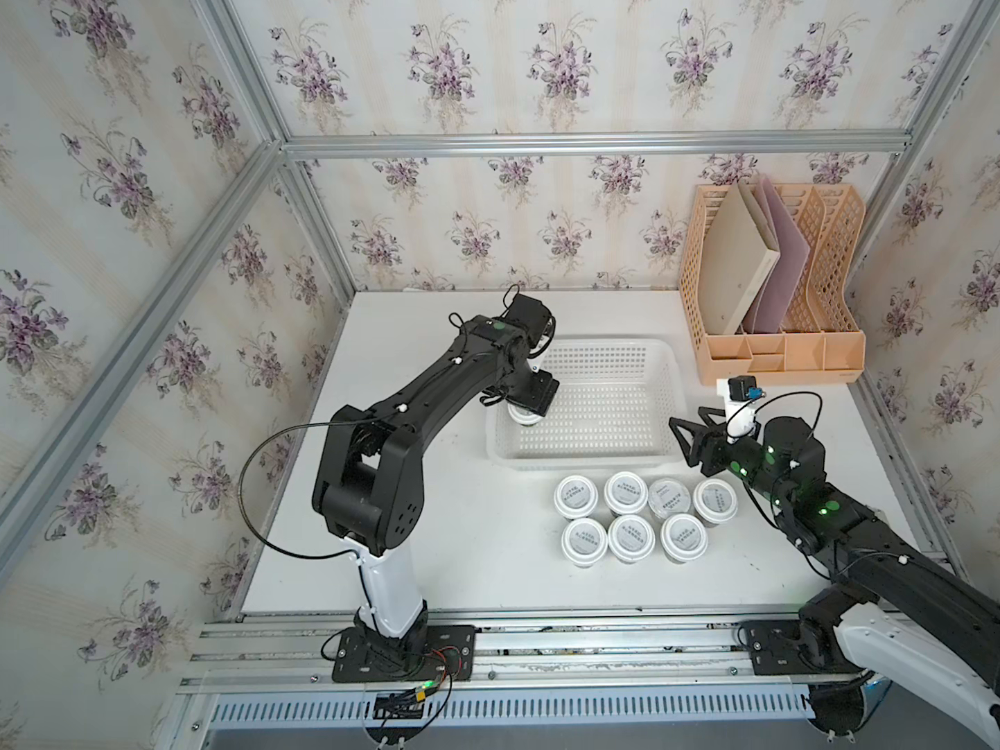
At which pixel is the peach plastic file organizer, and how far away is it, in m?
(764, 269), 0.901 m
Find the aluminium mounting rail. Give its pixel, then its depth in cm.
(853, 658), 62.2 cm
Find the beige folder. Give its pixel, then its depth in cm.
(738, 238), 99.4 cm
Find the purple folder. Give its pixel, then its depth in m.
(767, 308), 1.054 m
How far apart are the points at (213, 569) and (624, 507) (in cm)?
65.5
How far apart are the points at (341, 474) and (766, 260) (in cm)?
73.7
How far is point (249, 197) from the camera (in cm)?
83.7
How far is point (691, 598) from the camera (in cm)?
80.1
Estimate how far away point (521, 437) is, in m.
0.979
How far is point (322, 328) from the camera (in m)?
1.148
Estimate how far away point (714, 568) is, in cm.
83.2
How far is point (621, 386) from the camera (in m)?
1.047
